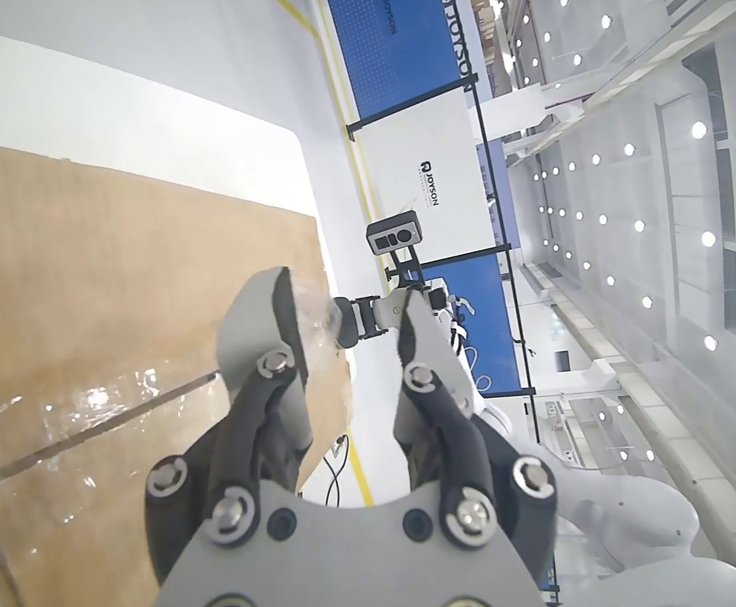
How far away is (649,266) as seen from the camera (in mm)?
4649

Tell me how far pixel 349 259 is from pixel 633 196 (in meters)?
4.708

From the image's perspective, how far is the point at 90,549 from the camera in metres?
0.114

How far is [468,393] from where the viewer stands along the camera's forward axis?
0.092m

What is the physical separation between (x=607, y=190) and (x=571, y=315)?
215.7cm

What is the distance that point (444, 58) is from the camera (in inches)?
97.66

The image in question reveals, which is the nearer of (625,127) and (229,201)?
(229,201)

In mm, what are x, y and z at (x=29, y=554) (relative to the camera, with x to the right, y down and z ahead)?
(-120, 89, 94)

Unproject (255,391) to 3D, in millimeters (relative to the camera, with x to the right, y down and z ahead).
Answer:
(-30, 23, 83)

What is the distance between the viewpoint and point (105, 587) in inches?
4.53

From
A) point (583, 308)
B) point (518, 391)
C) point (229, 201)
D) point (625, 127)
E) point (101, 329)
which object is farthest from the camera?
point (583, 308)

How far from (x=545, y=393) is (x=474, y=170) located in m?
4.144

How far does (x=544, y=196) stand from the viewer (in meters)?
5.837

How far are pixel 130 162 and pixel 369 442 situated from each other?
6.675 feet

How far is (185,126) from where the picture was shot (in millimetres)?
388

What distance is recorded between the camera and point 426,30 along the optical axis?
2.452m

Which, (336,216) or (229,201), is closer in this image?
(229,201)
